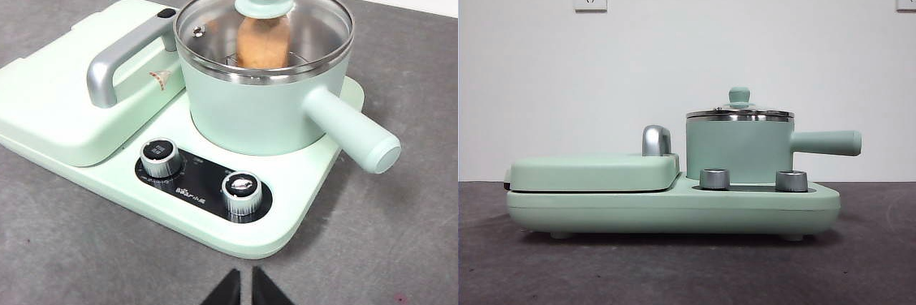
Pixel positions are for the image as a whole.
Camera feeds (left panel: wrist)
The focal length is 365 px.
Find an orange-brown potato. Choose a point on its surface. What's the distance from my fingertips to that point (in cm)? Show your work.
Where the fingertips would meet: pixel (247, 280), depth ≈ 12.3 cm
Orange-brown potato: pixel (263, 42), depth ≈ 32.1 cm
Forward = object depth - fingertip depth = 32.1 - 12.3 = 19.8 cm
Right of the fingertips ≈ 1.6 cm
Down from the fingertips ≈ -16.1 cm
Total distance = sqrt(forward^2 + right^2 + down^2) = sqrt(19.8^2 + 1.6^2 + (-16.1)^2) = 25.6 cm
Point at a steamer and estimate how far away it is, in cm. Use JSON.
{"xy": [258, 105], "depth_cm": 30.2}
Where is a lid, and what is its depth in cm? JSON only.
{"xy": [303, 35], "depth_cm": 36.8}
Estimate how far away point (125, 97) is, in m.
0.353
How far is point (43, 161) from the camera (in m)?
0.370
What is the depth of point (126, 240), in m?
0.358
